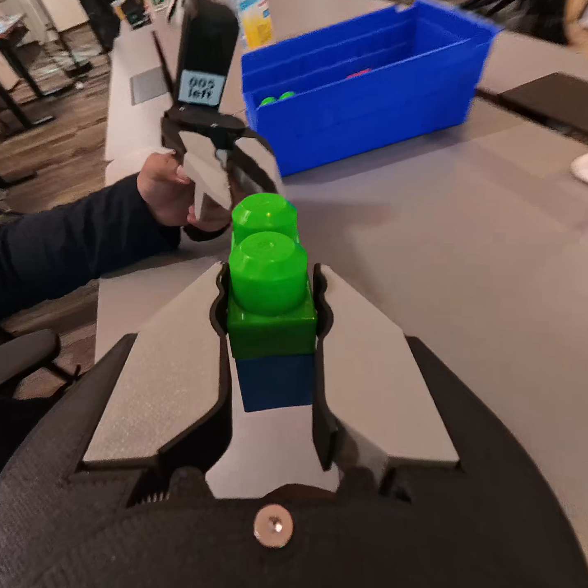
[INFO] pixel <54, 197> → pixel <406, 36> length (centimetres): 256.9
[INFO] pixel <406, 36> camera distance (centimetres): 54.4
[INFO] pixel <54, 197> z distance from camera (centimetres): 225.8
